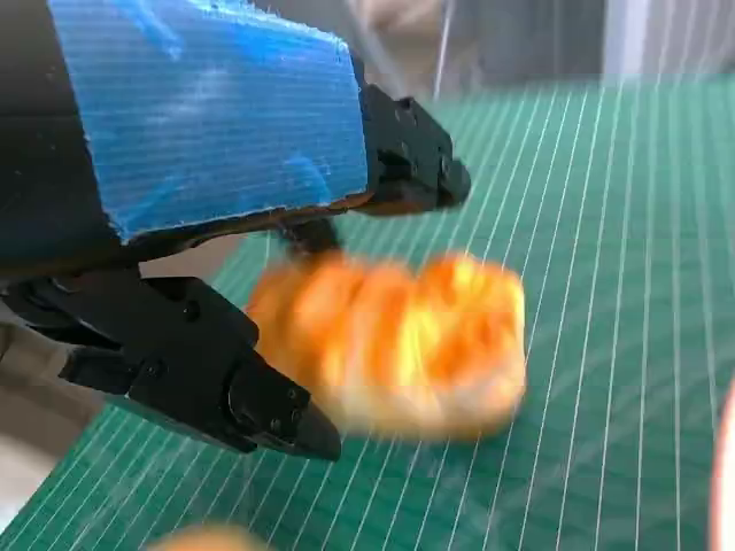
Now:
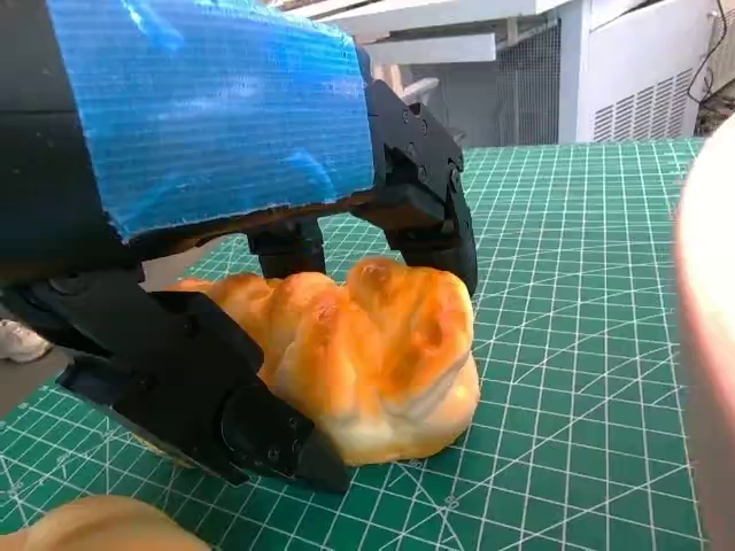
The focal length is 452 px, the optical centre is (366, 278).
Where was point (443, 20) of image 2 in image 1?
out of view
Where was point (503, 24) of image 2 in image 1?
out of view
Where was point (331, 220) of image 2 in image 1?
hidden
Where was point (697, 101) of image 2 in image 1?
out of view
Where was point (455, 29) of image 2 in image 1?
out of view
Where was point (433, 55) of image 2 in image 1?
out of view
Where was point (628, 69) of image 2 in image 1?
out of view
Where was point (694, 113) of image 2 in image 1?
out of view
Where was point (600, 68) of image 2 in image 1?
out of view
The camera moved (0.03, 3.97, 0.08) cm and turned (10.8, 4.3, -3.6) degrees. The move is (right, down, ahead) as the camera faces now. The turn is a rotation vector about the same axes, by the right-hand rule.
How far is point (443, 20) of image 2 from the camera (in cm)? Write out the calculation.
Same point in image 1: out of view, so can't triangulate
Depth ≈ 106.2 cm
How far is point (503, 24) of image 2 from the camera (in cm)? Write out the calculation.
Same point in image 1: out of view, so can't triangulate
Depth ≈ 100.9 cm
